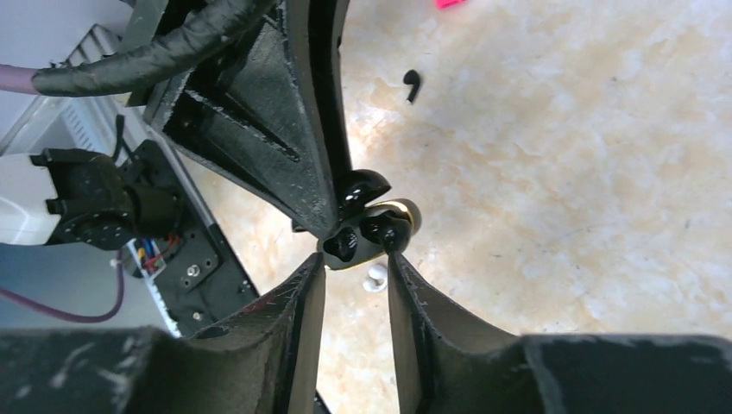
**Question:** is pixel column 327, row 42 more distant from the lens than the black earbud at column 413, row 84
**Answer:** nope

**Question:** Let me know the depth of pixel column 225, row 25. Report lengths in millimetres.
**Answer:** 86 mm

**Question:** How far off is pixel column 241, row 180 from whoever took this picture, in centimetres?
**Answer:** 15.7 cm

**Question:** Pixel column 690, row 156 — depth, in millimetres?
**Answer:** 289 mm

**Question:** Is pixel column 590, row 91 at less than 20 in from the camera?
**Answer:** yep

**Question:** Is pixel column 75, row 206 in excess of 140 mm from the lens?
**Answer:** yep

